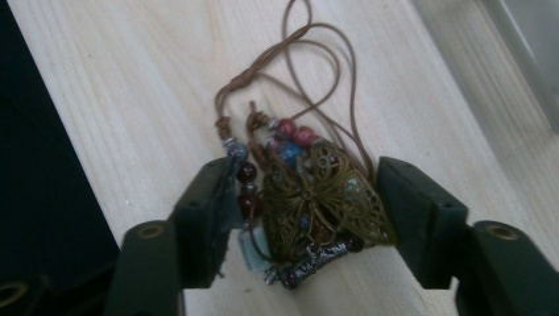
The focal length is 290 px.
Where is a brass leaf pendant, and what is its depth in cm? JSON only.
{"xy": [323, 206], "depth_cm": 9.7}
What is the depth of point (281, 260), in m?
0.10
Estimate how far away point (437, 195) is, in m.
0.07
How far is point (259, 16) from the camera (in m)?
0.11
